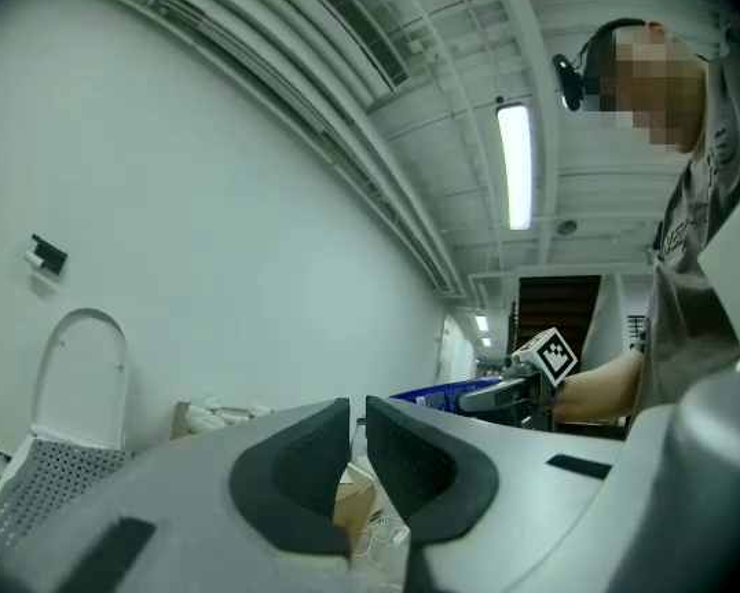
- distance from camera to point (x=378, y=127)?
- 146 cm
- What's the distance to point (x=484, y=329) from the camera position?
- 467 cm
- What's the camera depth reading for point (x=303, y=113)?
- 114 cm
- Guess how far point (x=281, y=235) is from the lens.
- 121 cm
